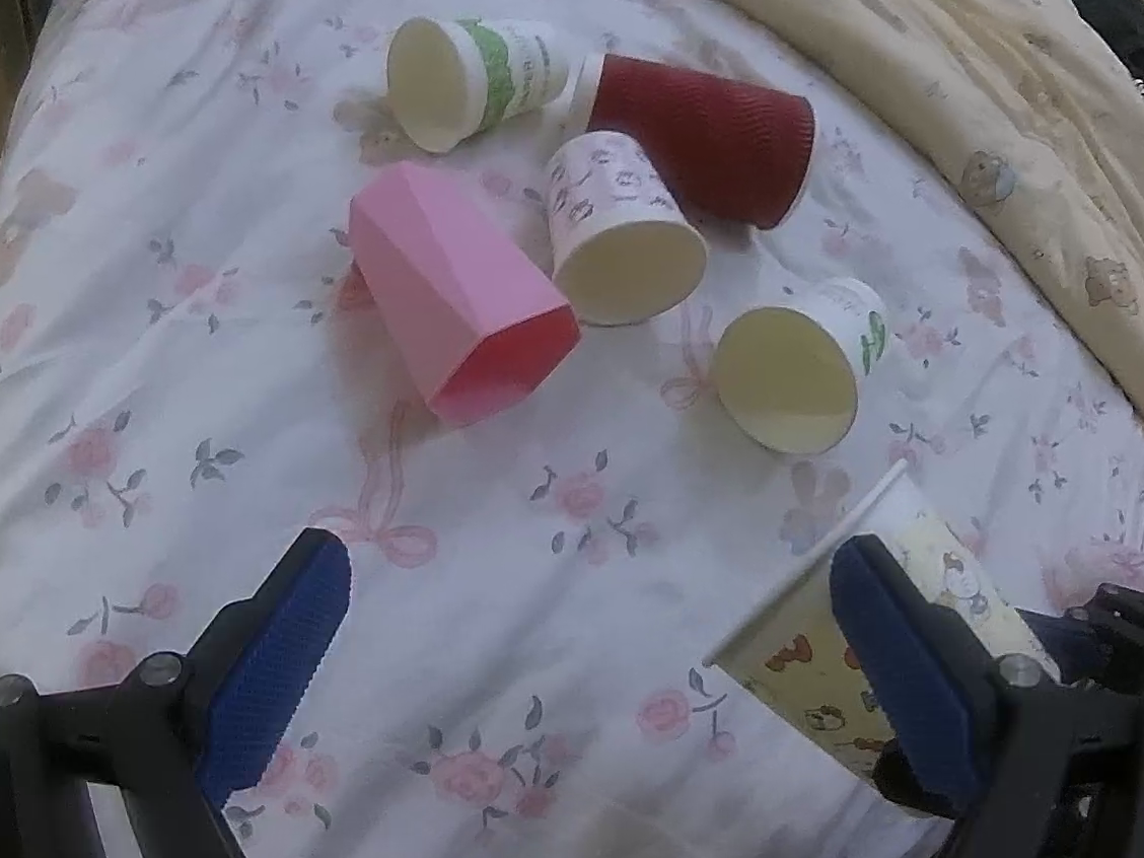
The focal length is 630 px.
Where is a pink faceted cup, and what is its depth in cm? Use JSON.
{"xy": [461, 293], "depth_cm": 20.6}
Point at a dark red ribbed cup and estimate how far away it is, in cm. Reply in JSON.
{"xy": [706, 143], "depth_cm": 30.3}
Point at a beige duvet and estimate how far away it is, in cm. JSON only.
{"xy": [939, 11], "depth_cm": 54.3}
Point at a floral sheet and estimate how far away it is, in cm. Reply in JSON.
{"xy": [200, 325], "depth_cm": 22.4}
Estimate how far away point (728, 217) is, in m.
0.34
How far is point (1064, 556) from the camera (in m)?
0.30
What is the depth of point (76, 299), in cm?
19.2
